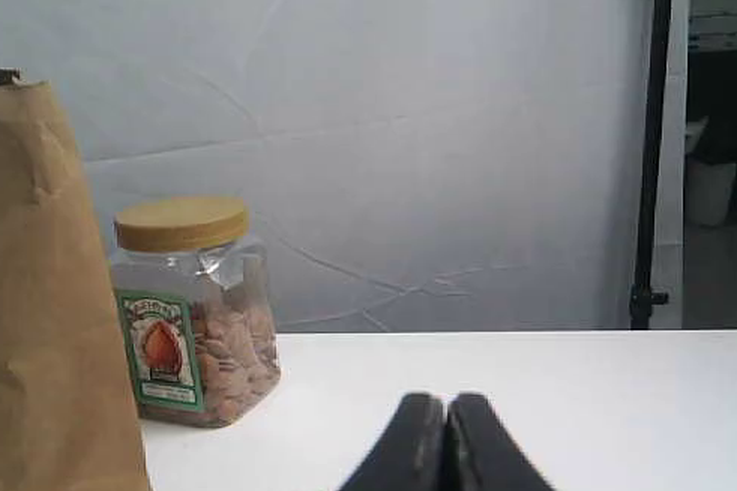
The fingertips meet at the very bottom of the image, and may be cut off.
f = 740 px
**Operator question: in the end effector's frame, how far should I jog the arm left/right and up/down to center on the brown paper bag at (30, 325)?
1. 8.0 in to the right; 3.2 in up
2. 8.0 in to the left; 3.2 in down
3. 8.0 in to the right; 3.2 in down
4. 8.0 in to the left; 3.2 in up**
2

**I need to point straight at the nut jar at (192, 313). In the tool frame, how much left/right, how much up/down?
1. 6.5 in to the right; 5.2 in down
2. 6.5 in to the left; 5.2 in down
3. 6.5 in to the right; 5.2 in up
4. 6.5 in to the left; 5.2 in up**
2

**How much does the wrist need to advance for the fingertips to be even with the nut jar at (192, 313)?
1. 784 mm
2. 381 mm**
2

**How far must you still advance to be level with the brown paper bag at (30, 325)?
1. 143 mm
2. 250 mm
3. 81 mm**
2

